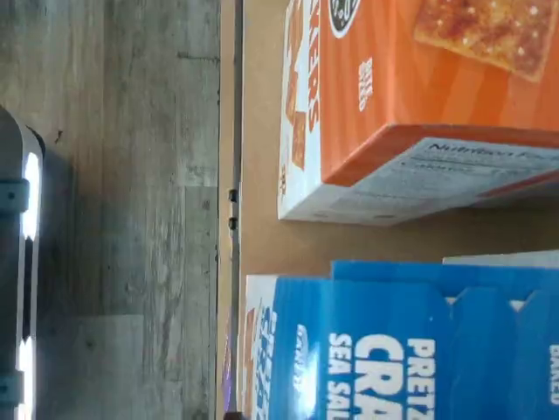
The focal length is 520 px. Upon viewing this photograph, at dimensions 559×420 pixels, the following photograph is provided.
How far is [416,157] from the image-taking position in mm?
153

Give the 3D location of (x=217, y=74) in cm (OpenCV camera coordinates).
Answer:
(-14.1, -29.2, 106.9)

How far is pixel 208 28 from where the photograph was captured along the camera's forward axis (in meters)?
1.078

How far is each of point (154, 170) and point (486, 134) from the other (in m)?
0.954

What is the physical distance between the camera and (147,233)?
3.328 feet

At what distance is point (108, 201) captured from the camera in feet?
3.313

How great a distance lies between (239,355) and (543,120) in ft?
0.771

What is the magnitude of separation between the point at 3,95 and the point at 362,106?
3.402ft

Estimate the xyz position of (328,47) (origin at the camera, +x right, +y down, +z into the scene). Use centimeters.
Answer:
(1.5, -6.2, 19.2)

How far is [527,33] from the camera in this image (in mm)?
129

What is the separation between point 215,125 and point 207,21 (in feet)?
0.709

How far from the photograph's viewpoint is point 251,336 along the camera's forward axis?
0.260 metres

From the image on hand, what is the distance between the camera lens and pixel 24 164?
2.247 feet

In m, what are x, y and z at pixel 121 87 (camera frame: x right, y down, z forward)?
(-0.323, -0.259, 1.037)

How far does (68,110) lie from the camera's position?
3.334 ft

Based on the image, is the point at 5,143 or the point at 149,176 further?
the point at 149,176

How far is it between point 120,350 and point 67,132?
42.3cm

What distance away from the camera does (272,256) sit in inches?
12.84

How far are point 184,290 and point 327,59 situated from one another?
86.8 cm

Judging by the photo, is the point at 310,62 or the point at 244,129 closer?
the point at 310,62

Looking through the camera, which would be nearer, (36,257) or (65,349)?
(36,257)

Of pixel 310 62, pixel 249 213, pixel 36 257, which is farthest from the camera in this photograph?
pixel 36 257

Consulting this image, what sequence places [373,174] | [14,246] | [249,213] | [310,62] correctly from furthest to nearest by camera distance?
[14,246] → [249,213] → [310,62] → [373,174]
